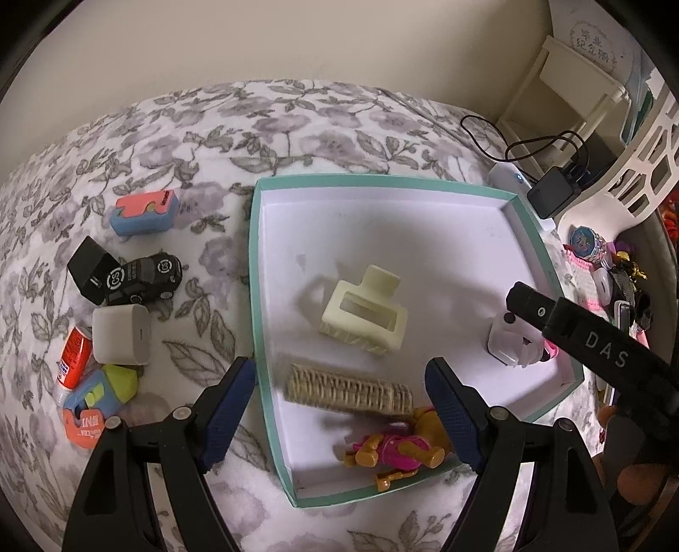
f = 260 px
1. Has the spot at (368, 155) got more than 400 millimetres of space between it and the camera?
No.
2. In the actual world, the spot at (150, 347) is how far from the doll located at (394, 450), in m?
About 0.181 metres.
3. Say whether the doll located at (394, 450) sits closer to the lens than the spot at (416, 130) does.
Yes.
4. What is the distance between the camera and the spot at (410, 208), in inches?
About 9.4 inches.
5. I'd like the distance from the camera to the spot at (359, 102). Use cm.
About 31.5 centimetres.
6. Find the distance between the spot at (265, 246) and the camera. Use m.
About 0.198 metres.
